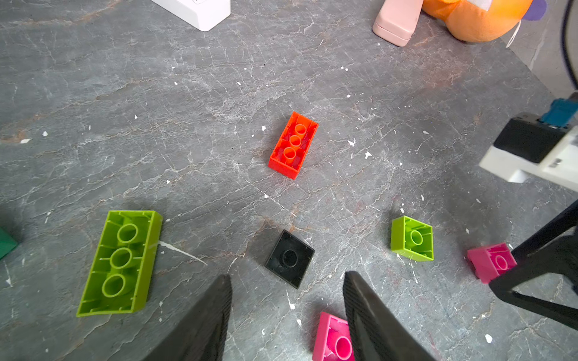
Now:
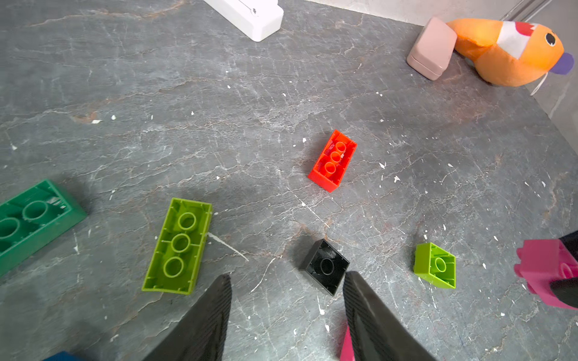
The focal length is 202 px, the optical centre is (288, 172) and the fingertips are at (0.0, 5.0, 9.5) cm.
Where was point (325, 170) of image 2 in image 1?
[284, 157]
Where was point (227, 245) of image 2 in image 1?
[182, 251]
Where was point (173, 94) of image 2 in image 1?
[113, 100]
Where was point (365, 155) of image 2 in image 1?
[332, 135]
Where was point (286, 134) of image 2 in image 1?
[243, 124]
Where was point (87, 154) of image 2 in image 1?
[16, 177]
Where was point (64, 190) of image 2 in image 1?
out of view
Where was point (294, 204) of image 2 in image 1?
[256, 197]
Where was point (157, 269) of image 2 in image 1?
[96, 290]
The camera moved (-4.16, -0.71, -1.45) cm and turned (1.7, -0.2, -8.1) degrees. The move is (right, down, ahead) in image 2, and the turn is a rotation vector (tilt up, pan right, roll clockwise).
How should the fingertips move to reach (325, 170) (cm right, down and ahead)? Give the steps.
In image 1: (284, 157)
Lens distortion: small
Without the rotation = (284, 157) rotated by (-1.7, 0.2, 8.1) degrees = (286, 163)
Disparity in x = 286 - 325 = -39 px
Pixels from centre = 286 - 288 = -2 px
Depth = (focal length × move right - pixels from centre × move ahead) / disparity = (202 × (-4.16) - (-2) × (-1.45)) / (-39) = (-840.32 - 2.9) / (-39) = -843.22 / (-39) = 21.6 cm
Right of the camera = (x - centre x) × depth / focal length = (325 - 288) × 21.6 / 202 = 4.0 cm
Down from the camera = (y - centre y) × depth / focal length = (170 - 172) × 21.6 / 202 = -0.2 cm
Offset = (right, down, depth) - fingertips = (4.0, -0.2, 21.6) - (0.0, 5.0, 9.5) = (4.0, -5.2, 12.1) cm
Between the fingers? no
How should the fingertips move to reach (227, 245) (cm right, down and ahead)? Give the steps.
In image 1: (182, 251)
Lens distortion: small
Without the rotation = (182, 251) rotated by (-1.7, 0.2, 8.1) degrees = (171, 242)
Disparity in x = 171 - 227 = -56 px
Pixels from centre = 171 - 288 = -117 px
Depth = (focal length × move right - pixels from centre × move ahead) / disparity = (202 × (-4.16) - (-117) × (-1.45)) / (-56) = (-840.32 - 169.65) / (-56) = -1009.97 / (-56) = 18.0 cm
Right of the camera ≈ -5.5 cm
Down from the camera ≈ 6.0 cm
Offset = (right, down, depth) - fingertips = (-5.5, 6.0, 18.0) - (0.0, 5.0, 9.5) = (-5.5, 1.0, 8.5) cm
Between the fingers? no
